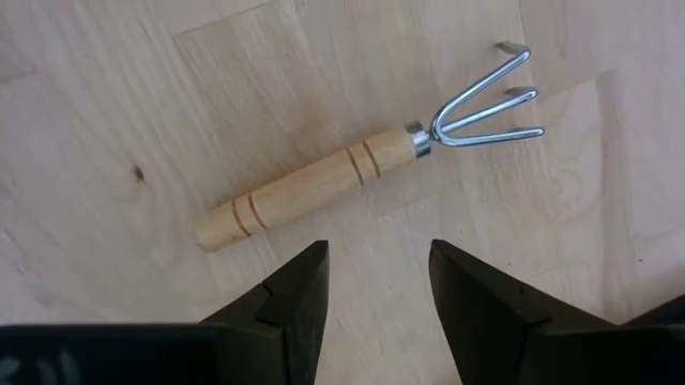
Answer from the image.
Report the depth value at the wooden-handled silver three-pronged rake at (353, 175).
131 millimeters.

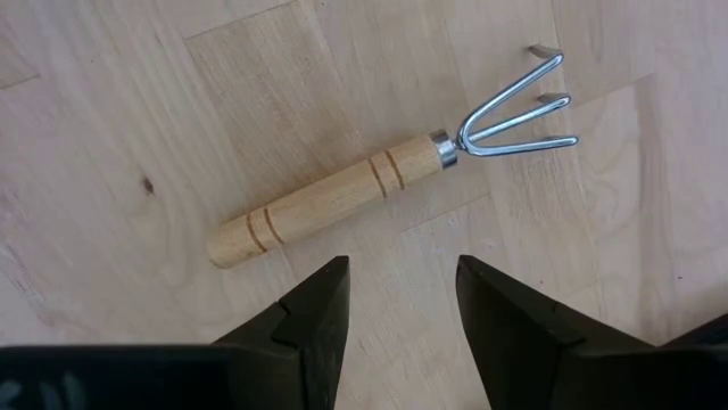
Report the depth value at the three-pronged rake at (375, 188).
131 millimeters.

